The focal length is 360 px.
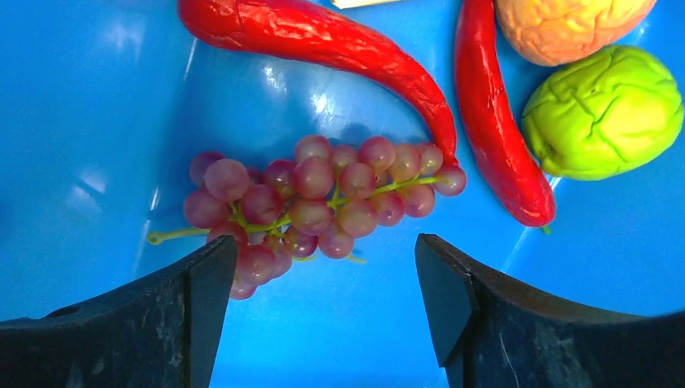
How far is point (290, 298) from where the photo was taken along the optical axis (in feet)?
0.717

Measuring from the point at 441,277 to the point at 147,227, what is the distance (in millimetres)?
144

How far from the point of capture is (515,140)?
0.621ft

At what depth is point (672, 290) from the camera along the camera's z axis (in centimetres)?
18.4

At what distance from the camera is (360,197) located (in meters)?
0.169

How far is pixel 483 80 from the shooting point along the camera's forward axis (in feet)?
0.581

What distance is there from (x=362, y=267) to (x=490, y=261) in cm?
10.2

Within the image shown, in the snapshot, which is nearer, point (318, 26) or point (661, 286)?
point (318, 26)

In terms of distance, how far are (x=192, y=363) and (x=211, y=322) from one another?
1.6 centimetres

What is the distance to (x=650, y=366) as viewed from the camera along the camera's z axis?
4.2 cm

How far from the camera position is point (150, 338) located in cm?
8.0

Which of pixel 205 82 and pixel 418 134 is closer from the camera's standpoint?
pixel 205 82

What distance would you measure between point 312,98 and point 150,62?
7.2 centimetres

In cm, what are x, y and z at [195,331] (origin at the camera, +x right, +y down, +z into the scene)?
(-4.3, 4.1, 10.4)

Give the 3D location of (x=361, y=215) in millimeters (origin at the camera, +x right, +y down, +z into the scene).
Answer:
(9, 10, 167)

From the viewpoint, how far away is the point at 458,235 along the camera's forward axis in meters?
0.240

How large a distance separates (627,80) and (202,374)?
0.217 meters

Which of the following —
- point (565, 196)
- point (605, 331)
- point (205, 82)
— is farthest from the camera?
point (565, 196)

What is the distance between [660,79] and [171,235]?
247 millimetres

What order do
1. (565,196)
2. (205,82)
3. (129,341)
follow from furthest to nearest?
(565,196)
(205,82)
(129,341)

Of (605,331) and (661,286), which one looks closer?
(605,331)

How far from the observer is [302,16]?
0.139 metres

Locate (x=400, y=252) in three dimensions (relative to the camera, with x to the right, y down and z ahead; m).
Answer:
(0.038, 0.038, 0.231)
